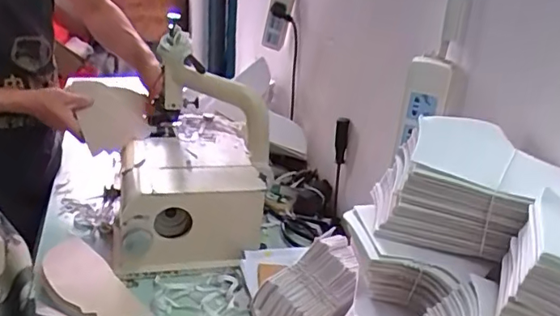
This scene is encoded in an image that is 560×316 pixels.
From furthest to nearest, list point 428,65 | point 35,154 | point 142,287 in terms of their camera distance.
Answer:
point 35,154, point 142,287, point 428,65

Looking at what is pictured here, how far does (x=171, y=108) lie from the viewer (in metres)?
0.988

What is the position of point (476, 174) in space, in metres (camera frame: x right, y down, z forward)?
(0.193, 0.016, 0.527)

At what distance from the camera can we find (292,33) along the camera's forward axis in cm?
118.1

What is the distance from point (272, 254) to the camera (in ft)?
2.834

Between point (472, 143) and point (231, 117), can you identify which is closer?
point (472, 143)

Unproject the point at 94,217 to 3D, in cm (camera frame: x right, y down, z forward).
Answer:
(-33.5, 10.7, 96.8)

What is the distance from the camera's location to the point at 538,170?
509 millimetres

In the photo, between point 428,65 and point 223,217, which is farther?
point 223,217

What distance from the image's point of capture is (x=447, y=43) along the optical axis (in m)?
0.653

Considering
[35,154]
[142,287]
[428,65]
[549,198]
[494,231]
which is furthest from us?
[35,154]

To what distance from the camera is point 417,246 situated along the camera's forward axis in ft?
1.674

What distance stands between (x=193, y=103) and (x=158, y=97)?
70 millimetres

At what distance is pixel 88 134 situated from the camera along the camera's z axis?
96.4cm

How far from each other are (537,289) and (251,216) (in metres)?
0.543

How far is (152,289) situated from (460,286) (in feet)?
1.640

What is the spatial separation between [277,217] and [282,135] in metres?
0.218

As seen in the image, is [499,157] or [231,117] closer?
[499,157]

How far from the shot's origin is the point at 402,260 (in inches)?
19.87

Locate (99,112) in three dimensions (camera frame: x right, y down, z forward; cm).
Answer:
(-35.1, -8.9, 104.5)

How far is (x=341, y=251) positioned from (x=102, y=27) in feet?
2.465

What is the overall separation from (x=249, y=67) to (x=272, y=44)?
0.235 meters

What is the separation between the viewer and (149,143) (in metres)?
0.975
